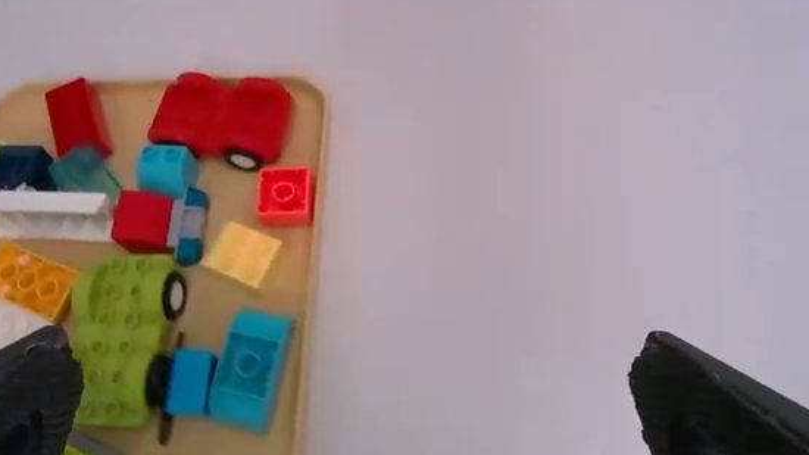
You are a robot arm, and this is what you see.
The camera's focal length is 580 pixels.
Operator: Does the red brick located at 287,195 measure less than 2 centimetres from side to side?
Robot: No.
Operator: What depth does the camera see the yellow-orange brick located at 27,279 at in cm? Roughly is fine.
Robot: Roughly 36 centimetres.
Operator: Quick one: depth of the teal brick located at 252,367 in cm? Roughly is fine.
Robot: Roughly 31 centimetres.
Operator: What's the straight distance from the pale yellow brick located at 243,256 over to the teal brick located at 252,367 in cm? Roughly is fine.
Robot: Roughly 6 centimetres.
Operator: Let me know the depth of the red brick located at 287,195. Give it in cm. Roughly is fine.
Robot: Roughly 37 centimetres.
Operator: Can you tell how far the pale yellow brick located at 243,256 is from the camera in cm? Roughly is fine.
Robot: Roughly 34 centimetres.
